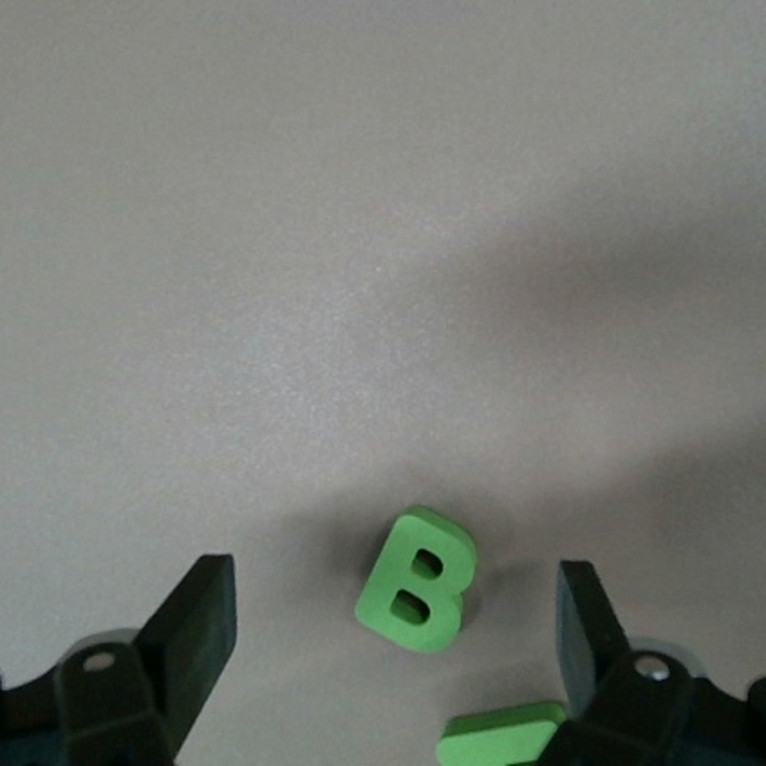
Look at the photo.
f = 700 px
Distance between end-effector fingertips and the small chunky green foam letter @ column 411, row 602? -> ~12 mm
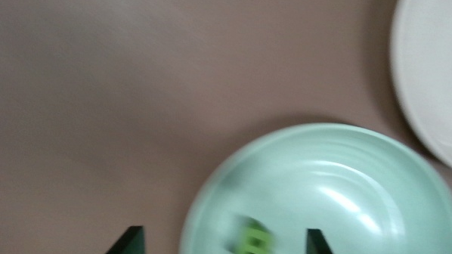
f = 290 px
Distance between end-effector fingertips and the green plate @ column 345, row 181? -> ~108 mm
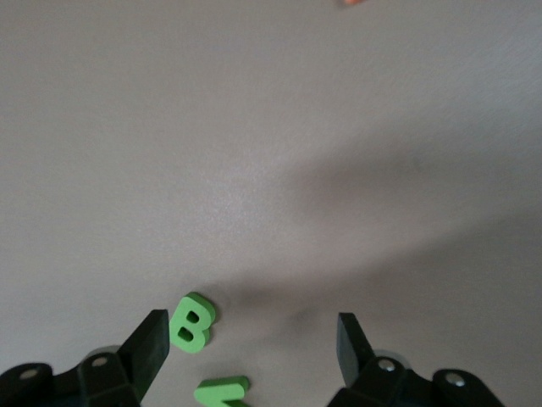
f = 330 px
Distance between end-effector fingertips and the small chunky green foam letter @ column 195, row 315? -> ~52 mm
